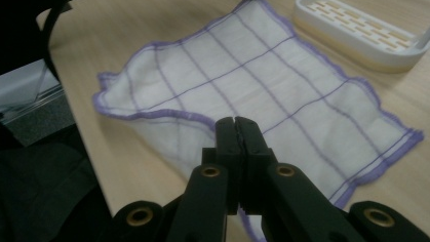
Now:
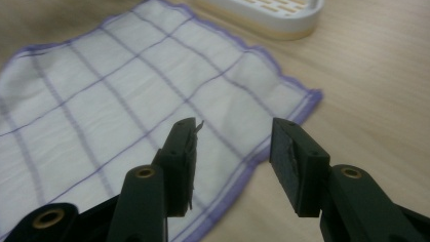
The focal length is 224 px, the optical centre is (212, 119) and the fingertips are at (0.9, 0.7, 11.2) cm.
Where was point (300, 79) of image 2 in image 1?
[399, 116]
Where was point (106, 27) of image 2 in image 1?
[212, 29]
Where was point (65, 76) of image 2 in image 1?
[177, 72]
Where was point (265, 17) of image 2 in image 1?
[366, 48]
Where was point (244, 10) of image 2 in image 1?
[345, 37]
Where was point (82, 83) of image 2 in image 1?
[193, 82]
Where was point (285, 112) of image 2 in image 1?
[385, 145]
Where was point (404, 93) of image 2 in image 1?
out of view
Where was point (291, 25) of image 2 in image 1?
[393, 60]
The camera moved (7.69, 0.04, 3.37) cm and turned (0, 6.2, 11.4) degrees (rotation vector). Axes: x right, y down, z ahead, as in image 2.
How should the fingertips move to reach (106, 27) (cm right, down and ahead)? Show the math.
Same point in image 1: (212, 29)
Lens distortion: small
With the camera's turn undone = (212, 29) rotated by (0, -6.2, -11.4) degrees = (170, 32)
Parallax in x = 170 − 106 = 64 px
Pixels from centre = 170 − 212 = -42 px
Depth = (focal length × move right − pixels from centre × move ahead) / parallax = (224 × 7.69 − (-42) × 3.37) / 64 = (1722.56 − (-141.54)) / 64 = 1864.1 / 64 = 29.1 cm
Right of the camera ≈ -14.0 cm
Down from the camera ≈ -12.2 cm
Offset = (right, down, depth) − fingertips = (-14.0, -12.2, 29.1) − (0.9, 0.7, 11.2) = (-14.9, -12.9, 17.9) cm
Between the fingers? no
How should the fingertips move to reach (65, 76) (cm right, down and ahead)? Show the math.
Same point in image 1: (177, 72)
Lens distortion: small
With the camera's turn undone = (177, 72) rotated by (0, -6.2, -11.4) degrees = (143, 81)
Parallax in x = 143 − 65 = 78 px
Pixels from centre = 143 − 212 = -69 px
Depth = (focal length × move right − pixels from centre × move ahead) / parallax = (224 × 7.69 − (-69) × 3.37) / 78 = (1722.56 − (-232.53)) / 78 = 1955.09 / 78 = 25.1 cm
Right of the camera ≈ -16.8 cm
Down from the camera ≈ -4.9 cm
Offset = (right, down, depth) − fingertips = (-16.8, -4.9, 25.1) − (0.9, 0.7, 11.2) = (-17.7, -5.6, 13.9) cm
Between the fingers? no
